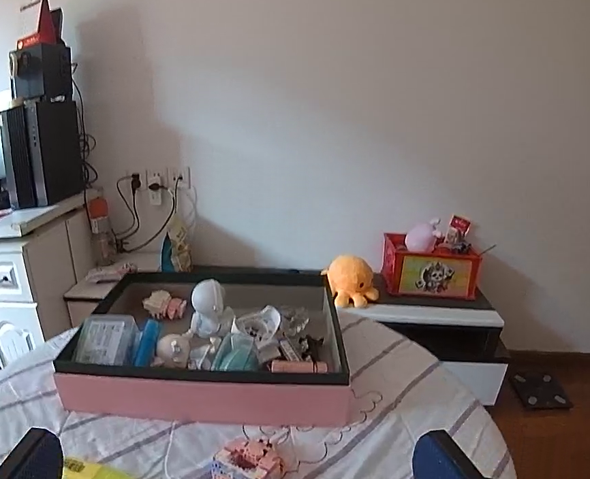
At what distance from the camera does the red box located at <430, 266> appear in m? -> 1.4
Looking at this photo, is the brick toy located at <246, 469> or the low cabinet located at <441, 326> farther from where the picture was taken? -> low cabinet
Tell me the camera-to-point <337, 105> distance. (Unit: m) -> 1.4
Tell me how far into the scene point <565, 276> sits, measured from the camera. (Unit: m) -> 1.6
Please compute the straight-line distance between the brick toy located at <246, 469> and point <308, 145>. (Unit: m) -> 1.3
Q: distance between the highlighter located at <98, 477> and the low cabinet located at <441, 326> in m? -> 1.2
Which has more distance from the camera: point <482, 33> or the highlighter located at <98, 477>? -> point <482, 33>
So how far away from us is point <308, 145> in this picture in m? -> 1.5
